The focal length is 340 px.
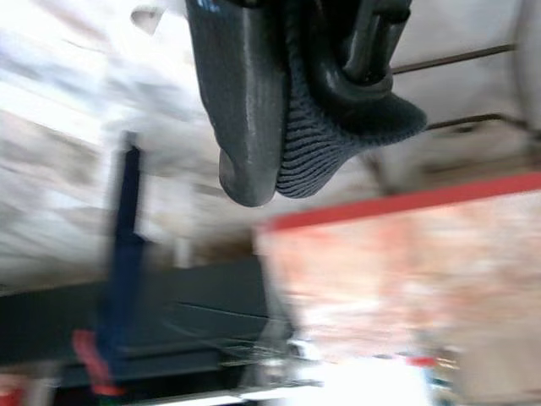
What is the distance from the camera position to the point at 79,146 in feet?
3.898

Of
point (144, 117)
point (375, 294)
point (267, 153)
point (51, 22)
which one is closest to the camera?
point (267, 153)

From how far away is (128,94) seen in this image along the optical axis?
1017 millimetres

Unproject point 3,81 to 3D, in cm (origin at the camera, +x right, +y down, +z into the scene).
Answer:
(-76.5, -36.2, 94.7)

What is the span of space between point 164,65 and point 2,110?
1.799 feet

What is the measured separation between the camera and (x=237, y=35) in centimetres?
7.1

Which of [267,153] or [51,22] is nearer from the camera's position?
[267,153]

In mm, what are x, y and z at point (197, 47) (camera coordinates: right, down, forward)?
(-17, -37, 77)

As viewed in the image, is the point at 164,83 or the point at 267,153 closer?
the point at 267,153

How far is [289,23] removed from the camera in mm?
68

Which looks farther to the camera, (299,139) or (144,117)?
(144,117)

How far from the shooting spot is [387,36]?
0.079 meters

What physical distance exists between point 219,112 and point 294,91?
2.2 cm

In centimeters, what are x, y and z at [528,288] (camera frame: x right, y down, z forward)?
(33.9, 10.6, 43.6)

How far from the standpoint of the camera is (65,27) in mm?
837

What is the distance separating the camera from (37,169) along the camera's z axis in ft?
4.168

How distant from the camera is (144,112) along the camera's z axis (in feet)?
3.552

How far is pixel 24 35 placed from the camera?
84.6cm

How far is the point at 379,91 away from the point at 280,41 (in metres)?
0.027

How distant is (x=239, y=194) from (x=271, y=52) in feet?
0.165

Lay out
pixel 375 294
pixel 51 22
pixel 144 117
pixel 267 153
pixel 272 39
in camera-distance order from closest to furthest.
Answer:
1. pixel 272 39
2. pixel 267 153
3. pixel 375 294
4. pixel 51 22
5. pixel 144 117

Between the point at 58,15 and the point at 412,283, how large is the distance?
98.5 centimetres

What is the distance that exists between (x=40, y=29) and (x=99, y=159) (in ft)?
1.641
